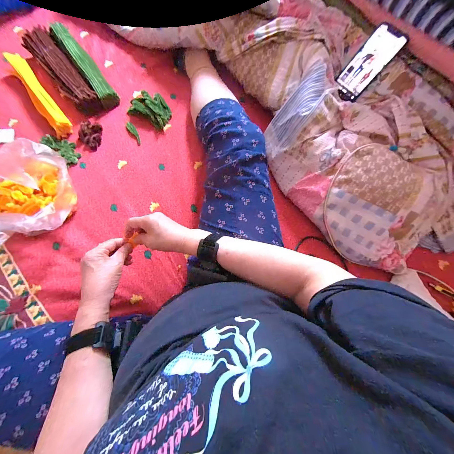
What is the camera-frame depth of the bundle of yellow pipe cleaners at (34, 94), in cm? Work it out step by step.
Edges: (6, 52), (68, 136)
True size across the line of sight ≈ 29.3 cm
Apparent size = √((68 - 6)² + (136 - 52)²) = 104 px
Focal length ≈ 200 px
Distance = focal length · true size / apparent size = 200 · 29.3 / 104 = 56.3 cm
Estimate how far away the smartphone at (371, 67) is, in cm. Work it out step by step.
Edges: (397, 29), (339, 95)
True size across the line of sight ≈ 20.7 cm
Apparent size = √((397 - 339)² + (95 - 29)²) = 88 px
Distance = focal length · true size / apparent size = 200 · 20.7 / 88 = 47.0 cm
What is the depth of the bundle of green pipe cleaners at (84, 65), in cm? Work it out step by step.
Edges: (53, 22), (115, 107)
True size across the line of sight ≈ 30.5 cm
Apparent size = √((115 - 53)² + (107 - 22)²) = 105 px
Distance = focal length · true size / apparent size = 200 · 30.5 / 105 = 58.1 cm
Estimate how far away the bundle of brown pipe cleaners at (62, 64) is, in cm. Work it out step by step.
Edges: (29, 30), (95, 113)
True size across the line of sight ≈ 30.5 cm
Apparent size = √((95 - 29)² + (113 - 30)²) = 106 px
Distance = focal length · true size / apparent size = 200 · 30.5 / 106 = 57.5 cm
